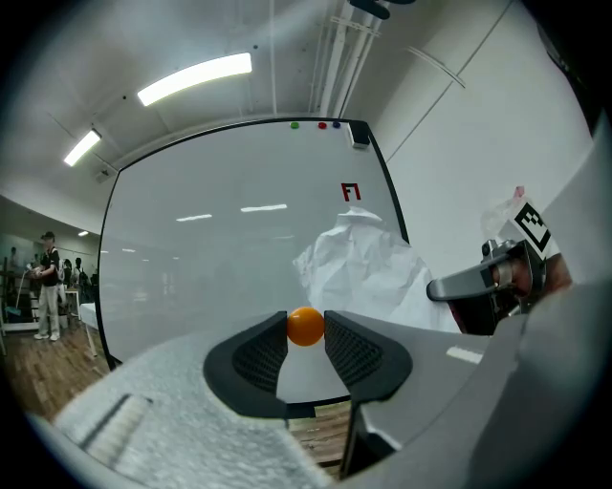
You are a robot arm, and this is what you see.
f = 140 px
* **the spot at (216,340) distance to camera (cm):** 29
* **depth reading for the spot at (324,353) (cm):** 30
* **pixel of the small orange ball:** (304,327)
